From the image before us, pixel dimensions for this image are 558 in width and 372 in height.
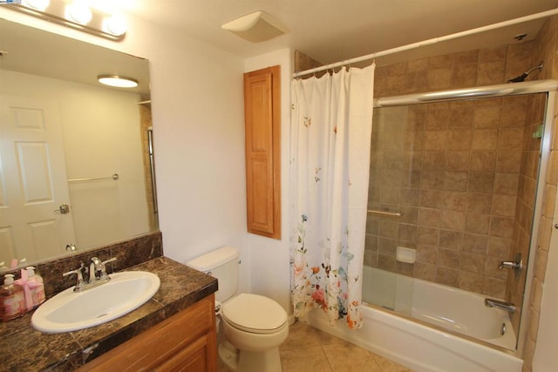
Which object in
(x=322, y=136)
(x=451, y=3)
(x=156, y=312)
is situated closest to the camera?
(x=156, y=312)

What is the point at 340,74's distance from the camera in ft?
5.73

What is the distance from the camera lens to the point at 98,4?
4.33 feet

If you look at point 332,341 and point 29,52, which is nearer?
point 29,52

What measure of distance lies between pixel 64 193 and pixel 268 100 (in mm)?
1466

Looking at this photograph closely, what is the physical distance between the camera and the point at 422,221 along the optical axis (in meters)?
2.31

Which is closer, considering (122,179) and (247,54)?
(122,179)

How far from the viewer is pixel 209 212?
200 centimetres

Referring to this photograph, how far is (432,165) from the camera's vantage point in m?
2.24

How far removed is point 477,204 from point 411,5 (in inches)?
63.3

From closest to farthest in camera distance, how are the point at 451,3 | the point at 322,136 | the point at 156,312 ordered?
the point at 156,312 < the point at 451,3 < the point at 322,136

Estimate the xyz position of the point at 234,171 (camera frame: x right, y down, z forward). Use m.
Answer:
(-0.39, -0.13, 2.19)

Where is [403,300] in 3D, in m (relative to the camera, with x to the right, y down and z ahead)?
(1.04, 0.97, 2.14)

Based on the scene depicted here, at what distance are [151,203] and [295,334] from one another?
159cm

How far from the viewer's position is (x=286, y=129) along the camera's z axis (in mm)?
2064

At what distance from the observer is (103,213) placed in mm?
1433

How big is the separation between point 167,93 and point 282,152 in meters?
0.93

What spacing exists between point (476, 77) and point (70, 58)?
8.97 feet

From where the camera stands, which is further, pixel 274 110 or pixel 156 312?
pixel 274 110

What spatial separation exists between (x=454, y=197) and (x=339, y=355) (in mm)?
1592

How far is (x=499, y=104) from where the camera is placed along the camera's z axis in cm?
196

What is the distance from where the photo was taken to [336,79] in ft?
5.83

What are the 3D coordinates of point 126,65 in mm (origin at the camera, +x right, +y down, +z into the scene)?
(-874, -691, 1463)
